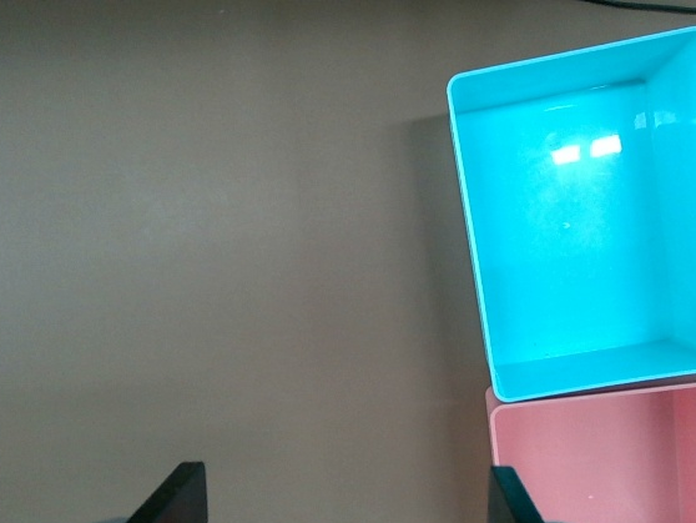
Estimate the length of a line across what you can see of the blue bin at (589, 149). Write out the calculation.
Actual size ≈ 32.1 cm
Edges: (576, 51), (626, 382)
Size in the image = √((626 - 576)² + (382 - 51)²) = 335 px
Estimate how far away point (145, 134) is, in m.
0.578
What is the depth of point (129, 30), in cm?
56.6
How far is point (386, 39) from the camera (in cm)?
54.9
